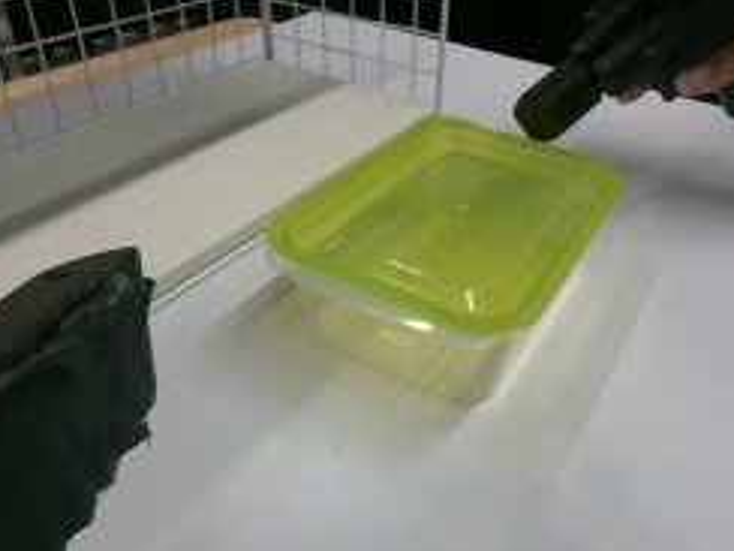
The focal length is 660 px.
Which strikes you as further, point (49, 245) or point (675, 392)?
point (49, 245)

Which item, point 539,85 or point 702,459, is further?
point 539,85

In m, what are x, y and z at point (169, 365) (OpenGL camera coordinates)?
(-0.078, -0.036, -0.266)

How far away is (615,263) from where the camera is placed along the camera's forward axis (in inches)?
12.88

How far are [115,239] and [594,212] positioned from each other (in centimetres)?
22.2

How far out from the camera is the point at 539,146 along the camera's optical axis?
33.0 centimetres

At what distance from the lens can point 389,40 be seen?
600 mm

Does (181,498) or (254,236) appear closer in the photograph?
(181,498)

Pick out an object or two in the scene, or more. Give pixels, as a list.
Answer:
- container (449, 221)

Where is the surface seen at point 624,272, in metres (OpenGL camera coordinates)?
(0.130, 0.002, -0.321)

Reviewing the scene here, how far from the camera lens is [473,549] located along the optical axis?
0.667 ft

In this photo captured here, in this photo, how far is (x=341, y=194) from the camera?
303 millimetres

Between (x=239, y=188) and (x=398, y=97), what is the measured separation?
0.528 feet

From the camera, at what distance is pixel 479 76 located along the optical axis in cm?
53.8

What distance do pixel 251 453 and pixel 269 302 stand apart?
0.083 metres

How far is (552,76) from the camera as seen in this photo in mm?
318

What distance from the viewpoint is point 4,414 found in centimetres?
6.4

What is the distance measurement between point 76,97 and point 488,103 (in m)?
0.290
